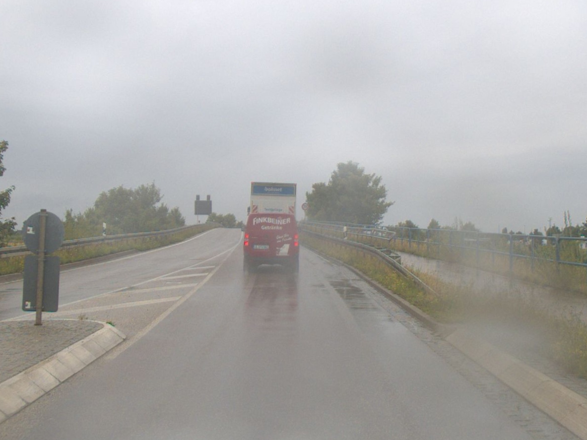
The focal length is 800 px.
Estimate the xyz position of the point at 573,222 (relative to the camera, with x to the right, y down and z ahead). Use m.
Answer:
(6.79, 0.05, 19.38)

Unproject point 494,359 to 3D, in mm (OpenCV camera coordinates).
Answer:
(2371, 1565, 9385)

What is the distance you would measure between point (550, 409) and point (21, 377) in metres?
4.87

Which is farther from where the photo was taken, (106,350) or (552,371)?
(106,350)

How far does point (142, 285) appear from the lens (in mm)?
21542

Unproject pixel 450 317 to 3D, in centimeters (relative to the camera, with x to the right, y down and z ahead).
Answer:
(252, 149, 1282)

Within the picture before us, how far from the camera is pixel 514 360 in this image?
8.87 meters

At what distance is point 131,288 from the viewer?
2057 cm

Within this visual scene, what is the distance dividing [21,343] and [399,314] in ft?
24.8

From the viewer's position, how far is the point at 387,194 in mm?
75075

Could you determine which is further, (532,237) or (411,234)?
(411,234)

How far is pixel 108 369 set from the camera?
9.01 m

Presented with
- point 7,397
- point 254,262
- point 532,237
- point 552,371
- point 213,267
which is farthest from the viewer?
point 213,267

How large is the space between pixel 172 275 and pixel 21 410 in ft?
61.1

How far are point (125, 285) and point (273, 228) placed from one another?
19.0 ft

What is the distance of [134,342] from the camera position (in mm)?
11007

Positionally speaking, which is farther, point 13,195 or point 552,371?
point 13,195

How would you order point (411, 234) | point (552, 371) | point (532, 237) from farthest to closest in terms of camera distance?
point (411, 234) → point (532, 237) → point (552, 371)

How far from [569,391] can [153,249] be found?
3756 cm

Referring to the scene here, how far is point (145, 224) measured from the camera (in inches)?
2471

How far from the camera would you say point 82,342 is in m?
9.82

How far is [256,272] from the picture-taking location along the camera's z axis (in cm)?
2709

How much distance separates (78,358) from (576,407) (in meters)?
5.32
